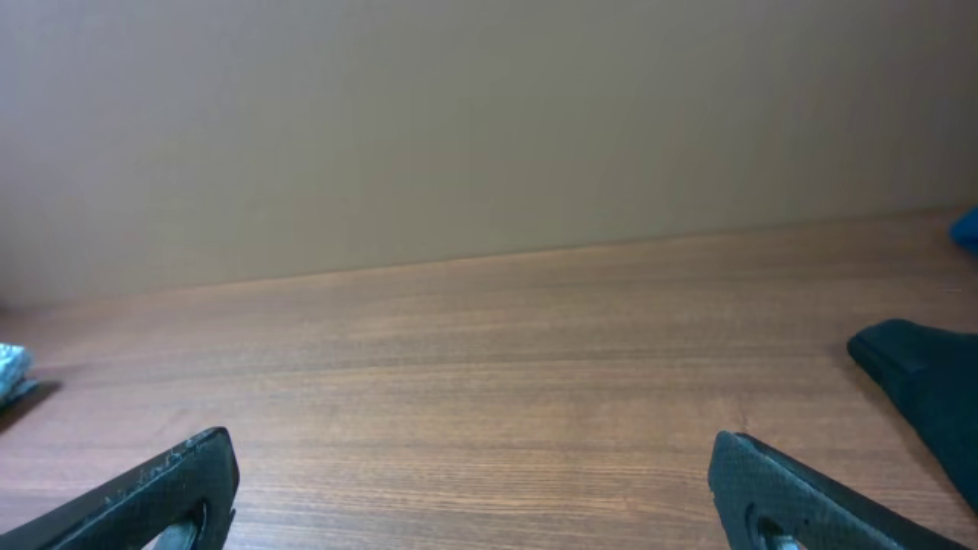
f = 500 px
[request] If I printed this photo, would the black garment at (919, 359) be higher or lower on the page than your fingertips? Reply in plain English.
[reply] In the photo, the black garment at (919, 359) appears higher than the fingertips.
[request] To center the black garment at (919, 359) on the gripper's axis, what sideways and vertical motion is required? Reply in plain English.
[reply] Aligning the claw with the black garment at (919, 359) in the end effector's frame takes 27.1 centimeters to the right and 10.6 centimeters down.
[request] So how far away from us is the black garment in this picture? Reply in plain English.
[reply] In camera coordinates, the black garment has a depth of 30.7 centimeters.
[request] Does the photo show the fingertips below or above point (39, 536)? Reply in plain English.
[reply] The fingertips appear above point (39, 536) in the photo.
